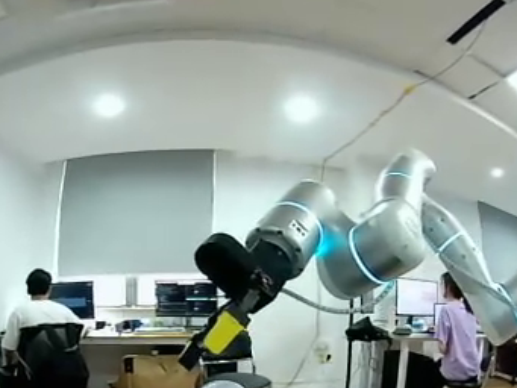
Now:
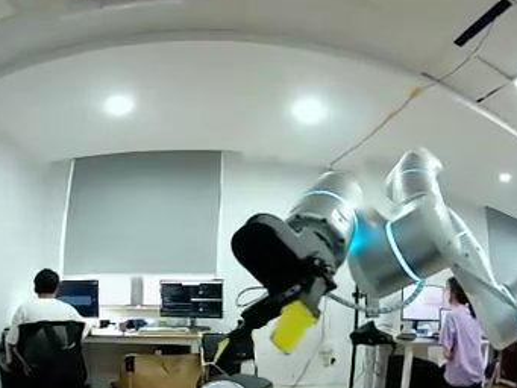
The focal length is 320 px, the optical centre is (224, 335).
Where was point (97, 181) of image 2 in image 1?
[90, 181]
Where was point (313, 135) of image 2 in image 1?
[305, 133]
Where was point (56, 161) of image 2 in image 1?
[49, 162]
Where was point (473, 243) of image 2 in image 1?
[469, 243]
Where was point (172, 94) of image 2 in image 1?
[164, 94]
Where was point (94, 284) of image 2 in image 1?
[89, 285]
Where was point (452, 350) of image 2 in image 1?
[447, 344]
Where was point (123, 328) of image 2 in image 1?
[119, 328]
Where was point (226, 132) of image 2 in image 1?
[218, 131]
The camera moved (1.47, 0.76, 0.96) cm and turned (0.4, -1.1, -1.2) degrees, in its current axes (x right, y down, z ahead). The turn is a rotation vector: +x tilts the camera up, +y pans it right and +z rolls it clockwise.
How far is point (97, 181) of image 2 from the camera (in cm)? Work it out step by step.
Same point in image 1: (90, 181)
Lens distortion: too large to triangulate
Estimated depth: about 280.9 cm
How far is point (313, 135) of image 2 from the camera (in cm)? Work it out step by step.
Same point in image 1: (305, 133)
Lens distortion: too large to triangulate
Estimated depth: about 236.7 cm
